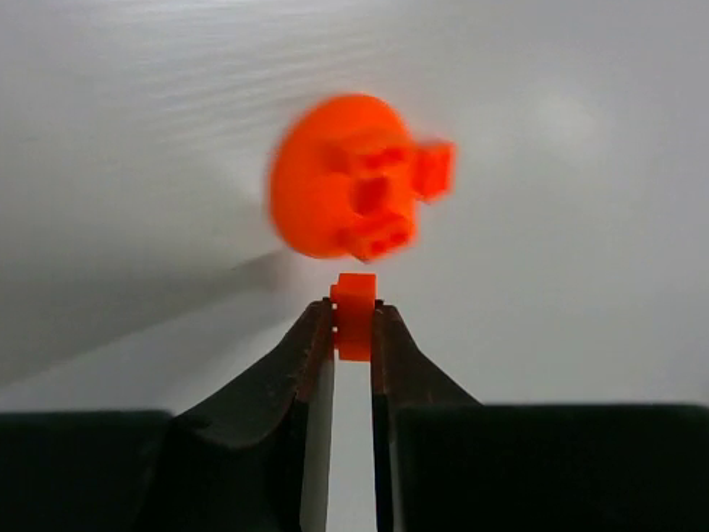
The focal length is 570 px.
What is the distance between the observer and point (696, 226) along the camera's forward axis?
305mm

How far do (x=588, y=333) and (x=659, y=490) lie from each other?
10.72 inches

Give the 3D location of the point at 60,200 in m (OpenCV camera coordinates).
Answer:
(-0.061, -0.014, 0.119)

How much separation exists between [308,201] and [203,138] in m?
0.031

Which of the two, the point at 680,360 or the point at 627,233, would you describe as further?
the point at 680,360

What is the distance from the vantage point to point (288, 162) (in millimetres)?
143

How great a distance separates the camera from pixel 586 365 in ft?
0.973

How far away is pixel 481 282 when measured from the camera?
0.213m

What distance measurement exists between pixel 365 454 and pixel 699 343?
29.7 centimetres

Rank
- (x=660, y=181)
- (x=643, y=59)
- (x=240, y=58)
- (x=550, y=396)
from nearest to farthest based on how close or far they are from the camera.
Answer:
(x=240, y=58) < (x=643, y=59) < (x=660, y=181) < (x=550, y=396)

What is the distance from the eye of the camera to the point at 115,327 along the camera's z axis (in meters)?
0.139

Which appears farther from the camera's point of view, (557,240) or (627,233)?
(627,233)

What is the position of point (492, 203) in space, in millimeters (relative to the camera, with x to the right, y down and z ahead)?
(49, -22, 198)

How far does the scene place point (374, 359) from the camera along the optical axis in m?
0.107

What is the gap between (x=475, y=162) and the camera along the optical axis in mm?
184

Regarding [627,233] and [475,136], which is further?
[627,233]

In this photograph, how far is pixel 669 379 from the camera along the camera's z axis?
38.4cm

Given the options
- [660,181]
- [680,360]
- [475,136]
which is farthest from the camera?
[680,360]

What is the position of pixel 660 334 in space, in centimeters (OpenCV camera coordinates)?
(18.8, 4.2, 33.9)

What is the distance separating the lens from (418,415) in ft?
0.123

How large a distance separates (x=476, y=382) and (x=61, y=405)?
0.160 m

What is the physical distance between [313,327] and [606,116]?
0.157m

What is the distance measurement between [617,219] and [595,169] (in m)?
0.038
